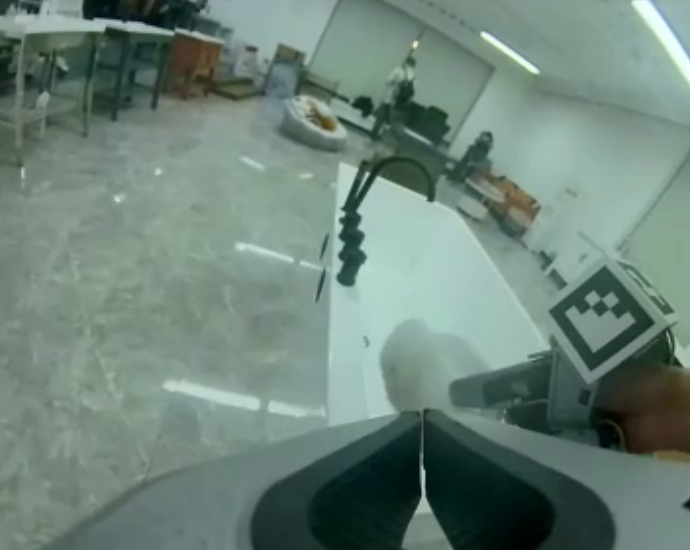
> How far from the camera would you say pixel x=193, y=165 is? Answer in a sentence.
Pixel x=193, y=165 lies at roughly 6.7 ft from the camera.
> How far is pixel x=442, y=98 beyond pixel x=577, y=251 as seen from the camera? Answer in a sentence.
The additional distance from the camera to pixel x=442, y=98, beyond pixel x=577, y=251, is 7.9 ft.
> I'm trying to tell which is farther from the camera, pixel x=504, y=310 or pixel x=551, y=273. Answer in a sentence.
In this photo, of pixel x=504, y=310 and pixel x=551, y=273, the more distant one is pixel x=551, y=273.
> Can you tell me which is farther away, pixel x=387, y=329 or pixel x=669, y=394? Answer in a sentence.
Of pixel x=387, y=329 and pixel x=669, y=394, the more remote from the camera is pixel x=387, y=329.
